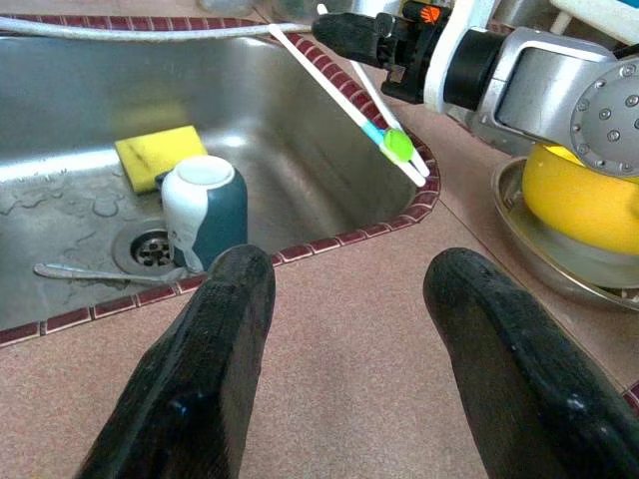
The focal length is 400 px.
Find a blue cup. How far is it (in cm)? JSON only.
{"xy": [206, 213], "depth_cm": 35.7}
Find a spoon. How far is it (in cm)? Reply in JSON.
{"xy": [100, 274], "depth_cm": 37.1}
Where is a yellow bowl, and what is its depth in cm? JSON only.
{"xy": [584, 205], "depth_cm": 23.1}
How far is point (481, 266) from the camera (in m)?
0.090
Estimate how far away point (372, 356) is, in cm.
20.0
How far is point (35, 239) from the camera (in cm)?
38.2
